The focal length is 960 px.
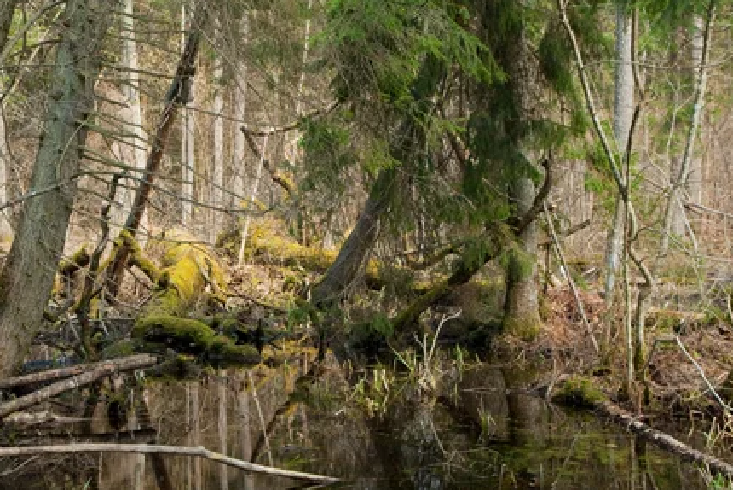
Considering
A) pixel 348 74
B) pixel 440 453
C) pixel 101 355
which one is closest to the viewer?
pixel 440 453

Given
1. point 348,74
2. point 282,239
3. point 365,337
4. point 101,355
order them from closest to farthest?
point 348,74, point 101,355, point 365,337, point 282,239

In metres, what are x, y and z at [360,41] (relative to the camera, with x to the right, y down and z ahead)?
(-0.05, -1.83, 8.63)

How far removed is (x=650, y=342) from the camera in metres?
9.48

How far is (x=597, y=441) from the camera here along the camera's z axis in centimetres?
769

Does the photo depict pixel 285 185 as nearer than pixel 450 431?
No

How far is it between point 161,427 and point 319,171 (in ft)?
9.22

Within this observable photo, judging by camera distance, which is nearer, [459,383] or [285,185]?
[459,383]

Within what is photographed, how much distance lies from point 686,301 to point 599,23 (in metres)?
3.52

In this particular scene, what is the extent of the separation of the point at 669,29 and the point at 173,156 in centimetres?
467

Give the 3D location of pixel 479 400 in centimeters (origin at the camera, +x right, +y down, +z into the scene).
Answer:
(110, 151, 950)

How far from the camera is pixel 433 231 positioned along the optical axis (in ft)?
36.9

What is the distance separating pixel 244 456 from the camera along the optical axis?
291 inches

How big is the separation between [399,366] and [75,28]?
5.67m

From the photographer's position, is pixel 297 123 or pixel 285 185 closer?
pixel 297 123

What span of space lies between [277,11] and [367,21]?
81 cm

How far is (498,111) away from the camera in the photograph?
11.3m

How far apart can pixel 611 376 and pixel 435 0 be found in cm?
400

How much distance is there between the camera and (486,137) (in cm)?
1120

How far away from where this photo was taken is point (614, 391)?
9.06 m

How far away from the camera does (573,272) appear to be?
13.9 metres

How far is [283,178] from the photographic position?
48.5ft

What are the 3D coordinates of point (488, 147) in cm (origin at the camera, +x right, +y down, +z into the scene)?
(141, -113, 1124)
